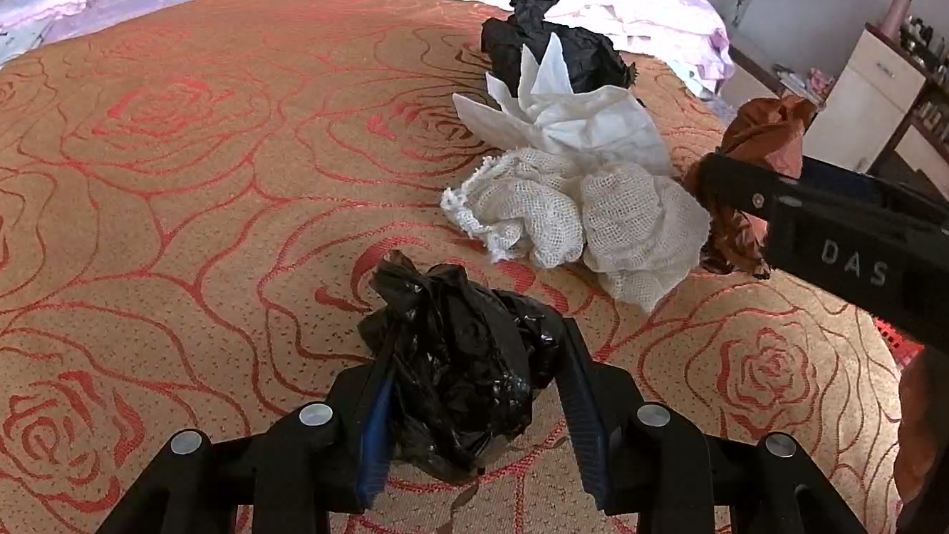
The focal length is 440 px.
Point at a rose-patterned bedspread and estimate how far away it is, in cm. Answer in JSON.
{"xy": [153, 226], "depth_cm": 13.5}
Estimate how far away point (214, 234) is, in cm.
14.1
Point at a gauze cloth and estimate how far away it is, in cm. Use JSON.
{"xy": [533, 204], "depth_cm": 14.6}
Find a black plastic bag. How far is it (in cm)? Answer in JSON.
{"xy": [474, 351], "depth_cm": 10.1}
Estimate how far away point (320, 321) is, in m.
0.130
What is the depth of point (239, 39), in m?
0.249
